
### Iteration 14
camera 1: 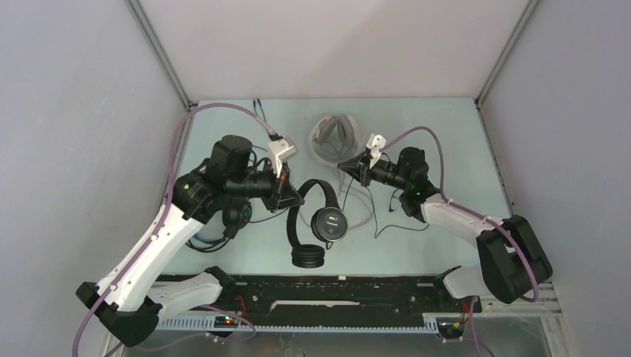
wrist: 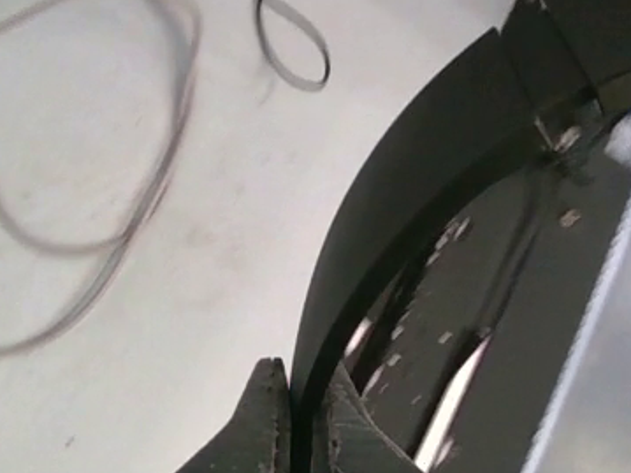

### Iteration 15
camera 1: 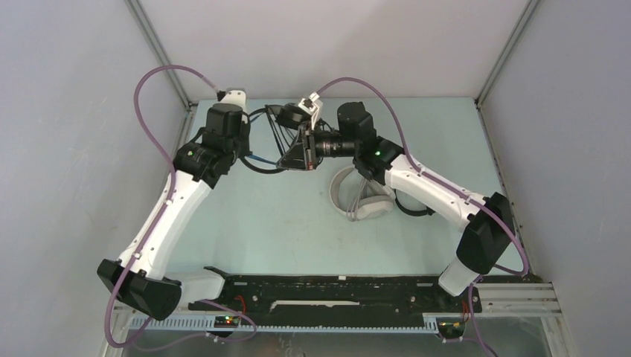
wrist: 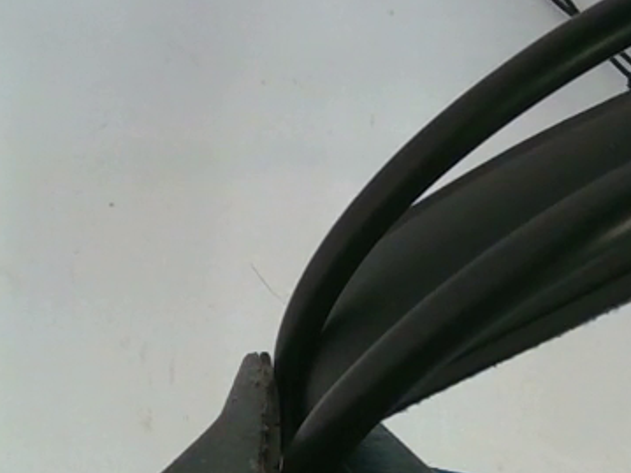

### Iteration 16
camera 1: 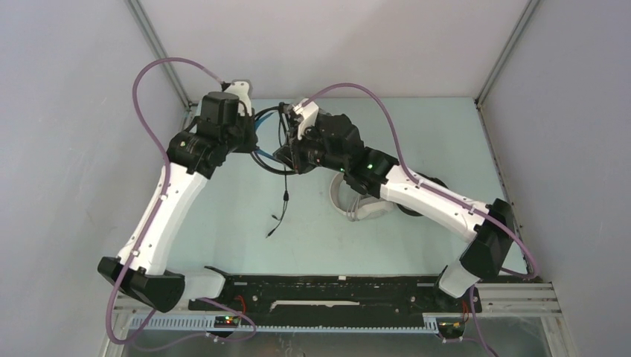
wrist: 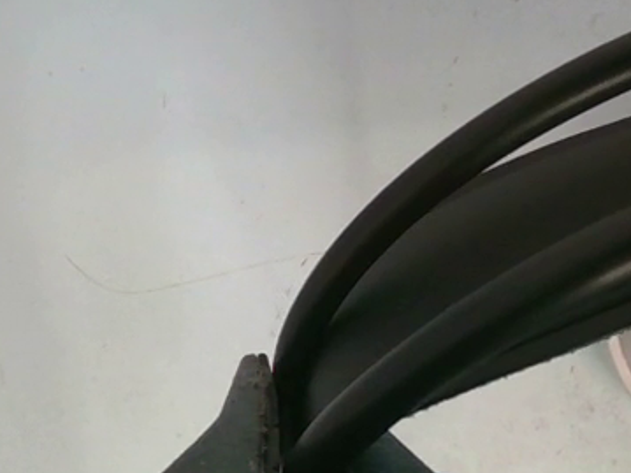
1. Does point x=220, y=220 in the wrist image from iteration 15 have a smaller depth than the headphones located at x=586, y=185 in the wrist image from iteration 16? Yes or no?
No
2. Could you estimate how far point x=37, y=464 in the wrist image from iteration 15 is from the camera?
42.9cm
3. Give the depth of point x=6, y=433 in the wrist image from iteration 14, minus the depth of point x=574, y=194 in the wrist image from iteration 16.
27.9cm
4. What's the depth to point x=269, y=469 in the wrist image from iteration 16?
9.0cm
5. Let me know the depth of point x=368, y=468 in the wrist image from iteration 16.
8.9cm
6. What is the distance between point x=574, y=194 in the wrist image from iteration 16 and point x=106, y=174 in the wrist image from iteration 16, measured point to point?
38.7cm
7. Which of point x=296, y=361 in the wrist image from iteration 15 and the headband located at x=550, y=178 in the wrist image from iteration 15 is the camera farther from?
Point x=296, y=361 in the wrist image from iteration 15
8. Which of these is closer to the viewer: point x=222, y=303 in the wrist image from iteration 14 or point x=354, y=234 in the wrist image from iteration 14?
Point x=354, y=234 in the wrist image from iteration 14
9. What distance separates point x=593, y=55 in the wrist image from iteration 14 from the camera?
8.4cm
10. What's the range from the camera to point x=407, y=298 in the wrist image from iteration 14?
47.3cm
